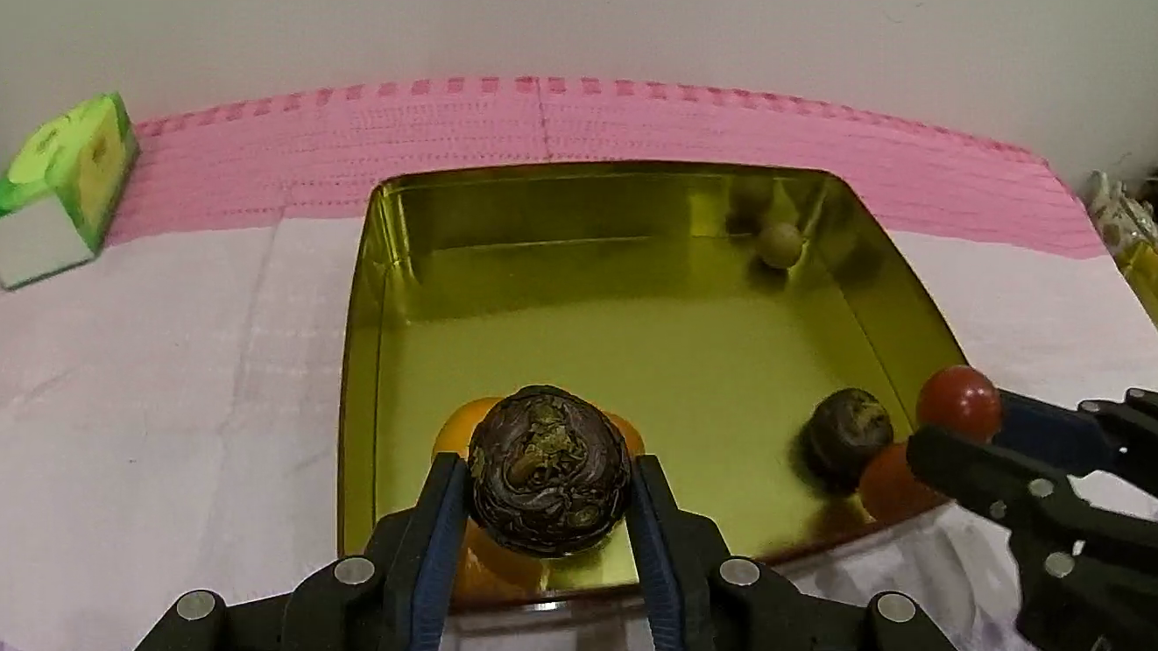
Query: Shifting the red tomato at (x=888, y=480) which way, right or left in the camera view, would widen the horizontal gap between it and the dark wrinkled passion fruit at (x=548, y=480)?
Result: right
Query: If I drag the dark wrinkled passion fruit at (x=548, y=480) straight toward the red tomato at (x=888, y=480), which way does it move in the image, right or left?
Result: right
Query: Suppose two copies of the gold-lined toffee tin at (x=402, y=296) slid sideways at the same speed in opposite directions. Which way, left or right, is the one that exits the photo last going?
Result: right
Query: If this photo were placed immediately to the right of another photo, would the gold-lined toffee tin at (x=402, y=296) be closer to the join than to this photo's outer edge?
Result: yes
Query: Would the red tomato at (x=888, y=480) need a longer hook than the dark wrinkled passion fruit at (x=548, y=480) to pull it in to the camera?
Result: yes
